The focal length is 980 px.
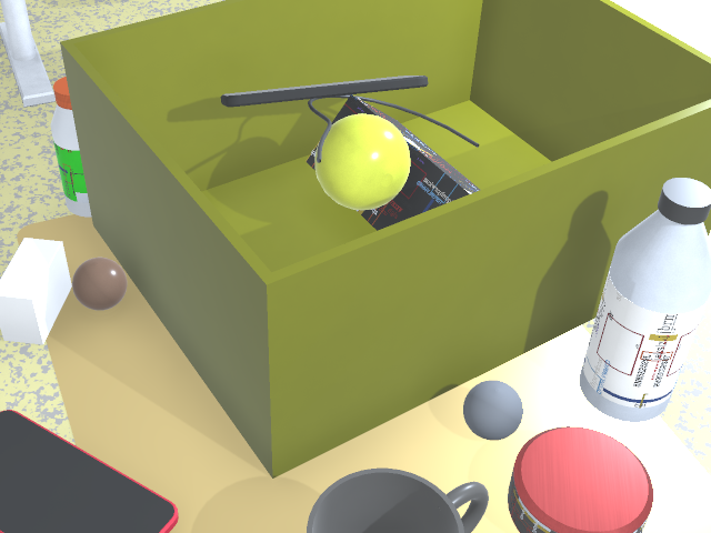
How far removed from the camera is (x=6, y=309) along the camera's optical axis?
2.259ft

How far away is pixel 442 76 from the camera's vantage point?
0.934 metres

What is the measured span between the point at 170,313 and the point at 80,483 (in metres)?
0.142

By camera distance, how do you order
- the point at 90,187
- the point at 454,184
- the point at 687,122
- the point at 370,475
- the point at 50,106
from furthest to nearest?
the point at 50,106
the point at 90,187
the point at 454,184
the point at 687,122
the point at 370,475

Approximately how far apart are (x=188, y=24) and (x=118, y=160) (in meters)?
0.133

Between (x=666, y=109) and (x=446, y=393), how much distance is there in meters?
0.287

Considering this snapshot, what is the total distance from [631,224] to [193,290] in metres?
0.313

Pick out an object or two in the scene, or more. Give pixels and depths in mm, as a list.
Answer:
- can [579,484]: 593 mm
- phone [323,90]: 717 mm
- ball [99,283]: 712 mm
- bottle [650,307]: 607 mm

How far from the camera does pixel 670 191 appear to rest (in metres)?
0.584

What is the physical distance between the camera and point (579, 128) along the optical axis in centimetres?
85.4

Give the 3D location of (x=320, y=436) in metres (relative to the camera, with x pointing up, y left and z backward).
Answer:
(-0.110, 0.023, -0.633)

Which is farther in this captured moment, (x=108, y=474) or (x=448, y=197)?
(x=448, y=197)

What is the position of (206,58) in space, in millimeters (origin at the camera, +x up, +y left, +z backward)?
(164, 118, -770)

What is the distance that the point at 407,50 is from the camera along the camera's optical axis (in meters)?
0.888

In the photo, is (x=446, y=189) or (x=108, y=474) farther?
(x=446, y=189)

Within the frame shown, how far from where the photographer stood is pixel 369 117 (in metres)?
0.711

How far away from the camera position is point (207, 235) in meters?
0.572

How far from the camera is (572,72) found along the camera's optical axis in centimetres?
83.7
